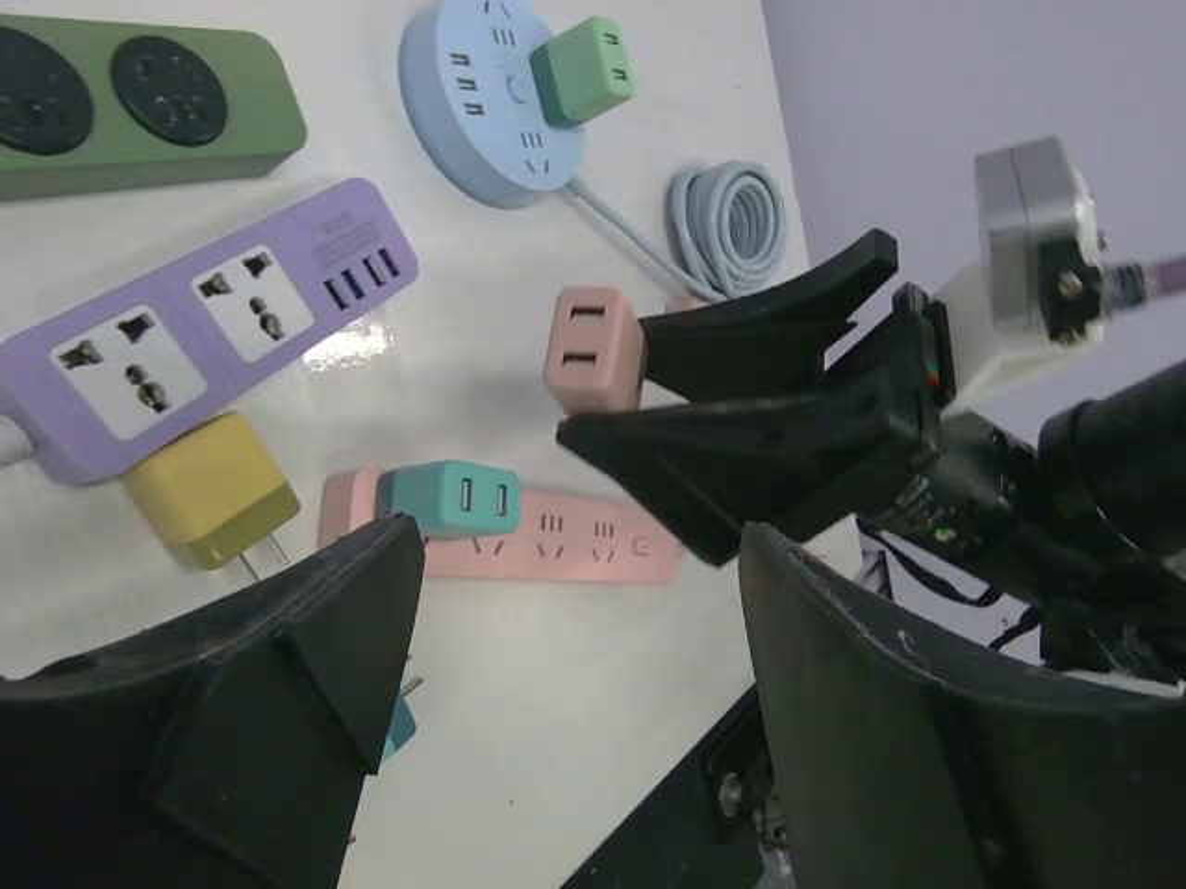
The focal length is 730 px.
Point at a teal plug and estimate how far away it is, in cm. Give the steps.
Location: (454, 499)
Opposite edges: (378, 500), (519, 500)
Size in the image = 519 - 378 = 141 px
Actual size ≈ 5.6 cm
Depth = focal length · actual size / size in the image = 730 · 5.6 / 141 = 29.0 cm
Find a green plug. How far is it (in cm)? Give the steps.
Location: (582, 65)
Opposite edges: (537, 87), (627, 57)
Size in the image = √((627 - 537)² + (87 - 57)²) = 95 px
Actual size ≈ 5.1 cm
Depth = focal length · actual size / size in the image = 730 · 5.1 / 95 = 39.2 cm
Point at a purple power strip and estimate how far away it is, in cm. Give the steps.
Location: (340, 245)
Opposite edges: (21, 426), (409, 244)
Size in the image = √((409 - 21)² + (426 - 244)²) = 429 px
Actual size ≈ 15.8 cm
Depth = focal length · actual size / size in the image = 730 · 15.8 / 429 = 26.9 cm
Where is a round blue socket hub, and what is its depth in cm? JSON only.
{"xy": [467, 82], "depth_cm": 35.3}
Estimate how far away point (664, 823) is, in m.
0.47
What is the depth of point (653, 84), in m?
0.54
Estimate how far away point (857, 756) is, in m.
0.08
